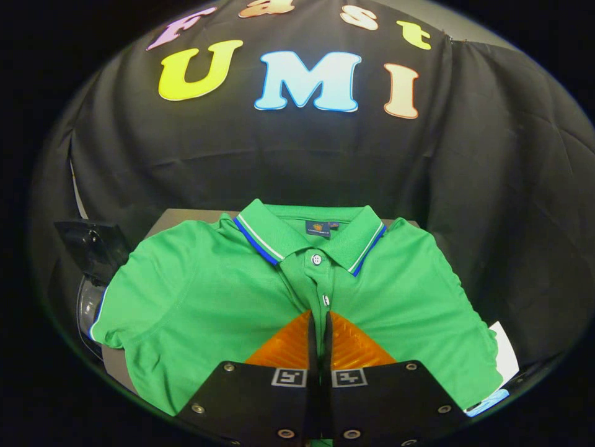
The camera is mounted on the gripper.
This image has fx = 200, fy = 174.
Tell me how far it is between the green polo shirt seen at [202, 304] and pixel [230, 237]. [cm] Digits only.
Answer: 9.3
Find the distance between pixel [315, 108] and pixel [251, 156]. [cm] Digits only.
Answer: 29.0
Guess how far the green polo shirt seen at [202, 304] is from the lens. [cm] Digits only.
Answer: 15.6
